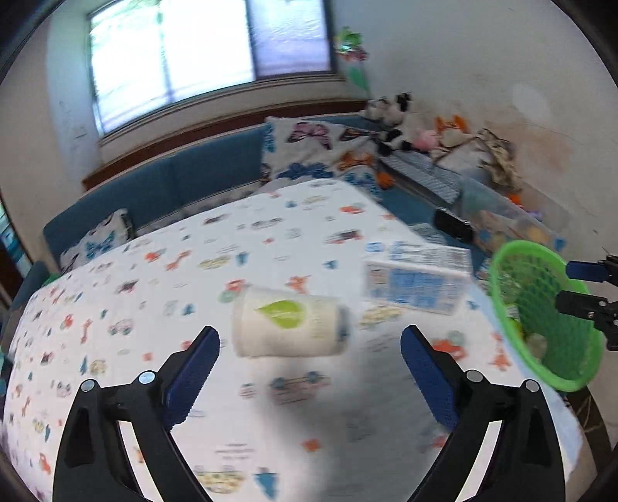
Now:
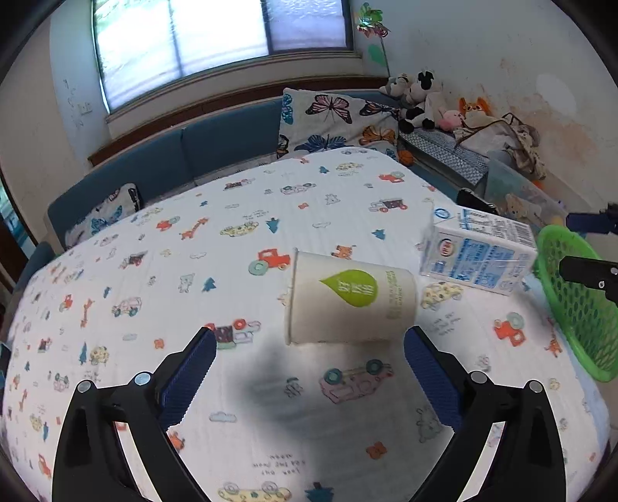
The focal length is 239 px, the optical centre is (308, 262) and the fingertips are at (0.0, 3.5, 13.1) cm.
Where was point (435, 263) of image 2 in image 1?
[372, 290]
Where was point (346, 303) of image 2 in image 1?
[277, 327]
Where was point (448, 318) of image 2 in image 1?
[384, 337]
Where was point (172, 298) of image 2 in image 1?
[159, 320]
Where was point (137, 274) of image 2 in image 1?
[130, 299]
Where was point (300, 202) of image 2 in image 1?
[267, 237]
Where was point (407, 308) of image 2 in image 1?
[329, 331]
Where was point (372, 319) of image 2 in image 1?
[301, 340]
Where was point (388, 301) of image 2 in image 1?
[312, 324]
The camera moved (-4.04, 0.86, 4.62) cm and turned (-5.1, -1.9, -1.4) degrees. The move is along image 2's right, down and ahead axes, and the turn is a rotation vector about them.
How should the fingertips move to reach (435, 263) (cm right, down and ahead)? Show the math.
In image 1: (372, 290)
Lens distortion: too large to triangulate
Estimated depth ≈ 19.6 cm
Right of the camera ≈ 11.6 cm
Down from the camera ≈ 0.1 cm
From the fingertips = (right, down, depth) − fingertips = (11.6, 0.1, 19.6) − (0.0, 3.5, 13.1) = (11.6, -3.4, 6.5) cm
Between the fingers? no
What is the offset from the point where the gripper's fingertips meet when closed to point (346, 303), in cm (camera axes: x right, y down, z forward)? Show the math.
In image 1: (277, 327)
Lens distortion: small
Corrected for the turn = (277, 327) rotated by (5.1, 1.9, 1.4) degrees = (284, 304)
Disparity in x = 284 − 346 = -62 px
Pixels from centre = 284 − 308 = -24 px
Depth = (focal length × move right − pixels from centre × move ahead) ÷ disparity = (239 × (-4.04) − (-24) × 4.62) ÷ (-62) = (-965.56 − (-110.88)) ÷ (-62) = -854.68 ÷ (-62) = 13.8 cm
Right of the camera = (x − centre x) × depth ÷ focal length = (346 − 308) × 13.8 ÷ 239 = 2.2 cm
Down from the camera = (y − centre y) × depth ÷ focal length = (303 − 262) × 13.8 ÷ 239 = 2.4 cm
From the fingertips = (right, down, depth) − fingertips = (2.2, 2.4, 13.8) − (0.0, 3.5, 13.1) = (2.2, -1.1, 0.7) cm
Between the fingers? maybe
